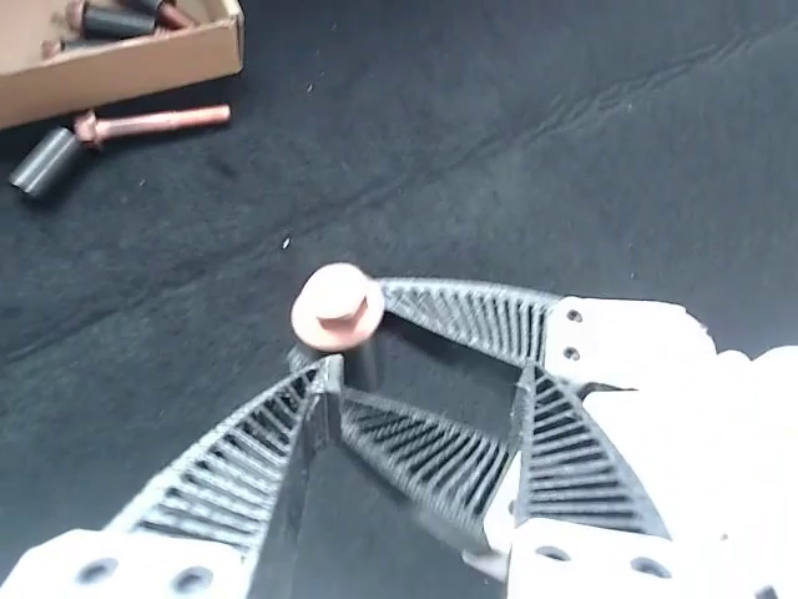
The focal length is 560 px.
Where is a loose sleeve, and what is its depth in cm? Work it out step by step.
Pixel: (46, 161)
Edge pixels: (21, 190), (73, 134)
Size in pixels = sqrt((73 - 21)^2 + (190 - 134)^2) = 76 px
Actual size ≈ 3.8 cm
Depth = focal length * actual size / size in pixels = 560 * 3.8 / 76 = 28.0 cm
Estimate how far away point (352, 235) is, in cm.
30.4
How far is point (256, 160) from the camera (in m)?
0.310
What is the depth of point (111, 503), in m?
0.239
